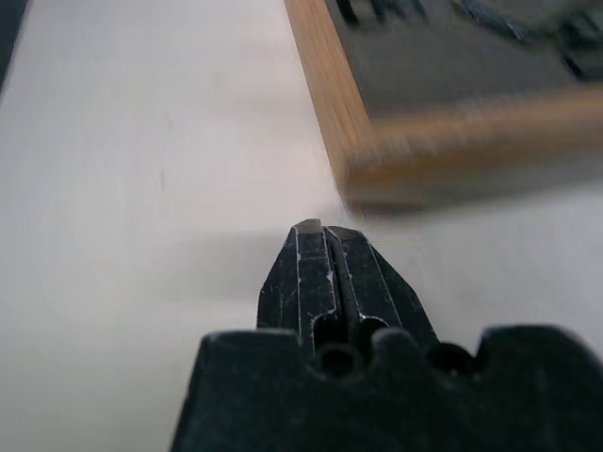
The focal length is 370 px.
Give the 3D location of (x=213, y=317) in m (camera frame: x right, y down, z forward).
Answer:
(-0.023, 0.026, 0.104)

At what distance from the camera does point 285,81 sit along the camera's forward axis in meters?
0.150

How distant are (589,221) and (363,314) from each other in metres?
0.109

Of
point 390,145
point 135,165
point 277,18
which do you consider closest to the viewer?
point 390,145

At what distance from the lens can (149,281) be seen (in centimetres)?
11.0

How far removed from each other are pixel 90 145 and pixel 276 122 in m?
0.067

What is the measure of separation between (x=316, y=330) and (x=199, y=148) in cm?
9.2

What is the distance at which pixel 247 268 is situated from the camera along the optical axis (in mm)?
112

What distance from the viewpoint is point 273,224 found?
0.393 ft

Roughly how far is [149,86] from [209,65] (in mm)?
26

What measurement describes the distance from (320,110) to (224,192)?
43 millimetres

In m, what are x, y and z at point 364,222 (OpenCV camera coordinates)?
(0.023, -0.001, 0.127)

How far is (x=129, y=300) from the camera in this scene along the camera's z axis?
107mm

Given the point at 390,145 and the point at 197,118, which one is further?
the point at 197,118

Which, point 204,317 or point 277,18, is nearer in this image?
point 204,317

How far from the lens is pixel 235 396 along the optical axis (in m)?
0.050

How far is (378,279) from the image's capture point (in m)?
0.072

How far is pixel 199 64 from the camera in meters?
0.152

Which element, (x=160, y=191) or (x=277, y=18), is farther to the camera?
(x=277, y=18)

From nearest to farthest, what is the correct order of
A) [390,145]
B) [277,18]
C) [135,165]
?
[390,145] → [135,165] → [277,18]

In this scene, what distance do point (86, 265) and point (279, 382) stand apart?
8.6 centimetres

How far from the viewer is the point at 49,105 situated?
0.450 ft

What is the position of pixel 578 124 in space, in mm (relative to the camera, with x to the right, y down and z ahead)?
(88, -32, 115)
